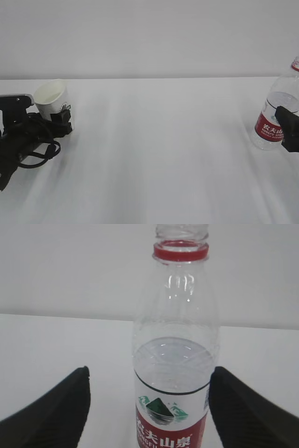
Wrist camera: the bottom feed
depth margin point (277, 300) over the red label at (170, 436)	23.9 cm
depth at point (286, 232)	35.2 cm
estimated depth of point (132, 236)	38.1 cm
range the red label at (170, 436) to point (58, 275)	36.8 cm
